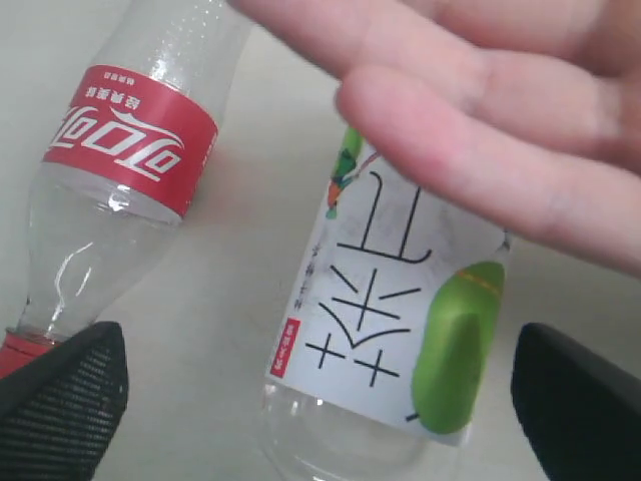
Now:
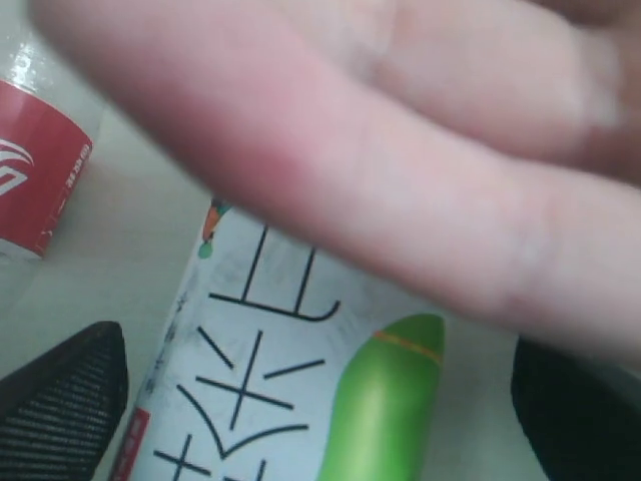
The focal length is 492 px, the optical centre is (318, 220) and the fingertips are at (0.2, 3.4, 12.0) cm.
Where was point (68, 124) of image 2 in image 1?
[206, 117]
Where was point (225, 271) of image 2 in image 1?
[348, 227]
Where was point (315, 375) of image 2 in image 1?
[414, 298]
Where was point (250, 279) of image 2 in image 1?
[367, 233]
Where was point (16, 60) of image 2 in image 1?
[152, 62]
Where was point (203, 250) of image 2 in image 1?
[330, 213]
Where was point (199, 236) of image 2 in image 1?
[324, 204]
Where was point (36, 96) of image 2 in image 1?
[182, 93]
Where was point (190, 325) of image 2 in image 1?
[325, 264]
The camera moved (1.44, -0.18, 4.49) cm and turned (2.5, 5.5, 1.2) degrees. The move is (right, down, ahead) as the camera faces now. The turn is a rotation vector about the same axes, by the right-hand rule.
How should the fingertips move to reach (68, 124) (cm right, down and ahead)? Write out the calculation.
Match in image 1: (206, 117)
Lens distortion: small
With the camera's turn undone = (206, 117) rotated by (-2.5, -5.5, -1.2) degrees = (154, 140)
Shift in x = 154 - 68 = 86 px
Pixels from centre = 154 - 318 = -164 px
Depth = (focal length × move right - pixels from centre × move ahead) / shift = (492 × 1.44 - (-164) × 4.49) / 86 = (708.48 - (-736.36)) / 86 = 1444.84 / 86 = 16.8 cm
Right of the camera = (x - centre x) × depth / focal length = (68 - 318) × 16.8 / 492 = -8.5 cm
Down from the camera = (y - centre y) × depth / focal length = (124 - 220) × 16.8 / 492 = -3.3 cm
From the fingertips = (right, down, depth) - fingertips = (-8.5, -3.3, 16.8) - (0.2, 3.4, 12.0) = (-8.7, -6.7, 4.8) cm
Is that point where the fingertips would close? no
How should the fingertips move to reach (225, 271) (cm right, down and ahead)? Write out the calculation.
Match in image 1: (348, 227)
Lens distortion: small
With the camera's turn undone = (348, 227) rotated by (-2.5, -5.5, -1.2) degrees = (301, 248)
Shift in x = 301 - 225 = 76 px
Pixels from centre = 301 - 318 = -17 px
Depth = (focal length × move right - pixels from centre × move ahead) / shift = (492 × 1.44 - (-17) × 4.49) / 76 = (708.48 - (-76.33)) / 76 = 784.81 / 76 = 10.3 cm
Right of the camera = (x - centre x) × depth / focal length = (225 - 318) × 10.3 / 492 = -1.9 cm
Down from the camera = (y - centre y) × depth / focal length = (271 - 220) × 10.3 / 492 = 1.1 cm
From the fingertips = (right, down, depth) - fingertips = (-1.9, 1.1, 10.3) - (0.2, 3.4, 12.0) = (-2.1, -2.3, -1.7) cm
Is that point where the fingertips would close? no
